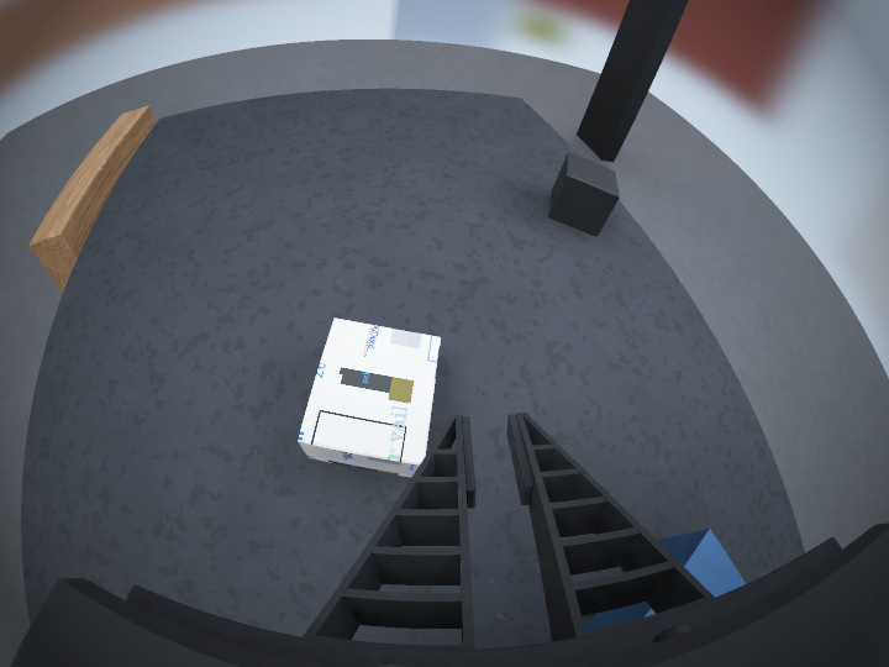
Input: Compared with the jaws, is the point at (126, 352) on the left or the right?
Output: left
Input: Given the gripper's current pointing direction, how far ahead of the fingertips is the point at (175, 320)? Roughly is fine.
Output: 89 mm
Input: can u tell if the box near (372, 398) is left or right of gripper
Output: left
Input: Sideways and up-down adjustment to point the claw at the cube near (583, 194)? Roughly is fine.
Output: right: 96 mm; up: 53 mm
